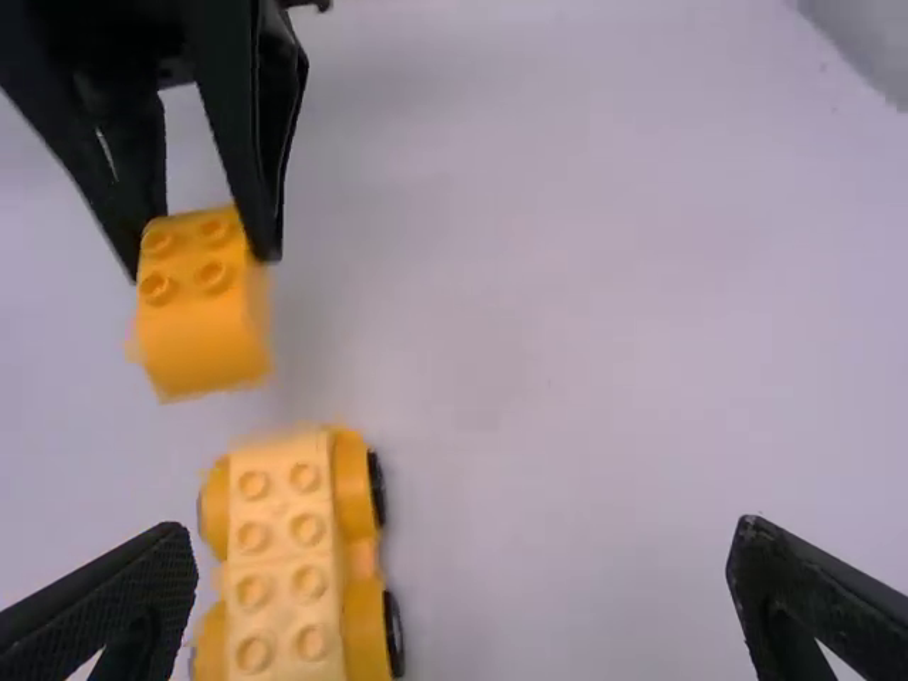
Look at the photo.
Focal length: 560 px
Q: If we only count the gripper's forward direction, how far is the held block at x=210, y=304 from the fingertips?
A. 1.7 inches
B. 2.8 inches
A: B. 2.8 inches
Q: I'm trying to aim at the held block at x=210, y=304 — tell me the sideways and up/down shift.
A. left: 2.7 inches, then up: 0.7 inches
B. right: 2.7 inches, then up: 0.7 inches
A: A. left: 2.7 inches, then up: 0.7 inches
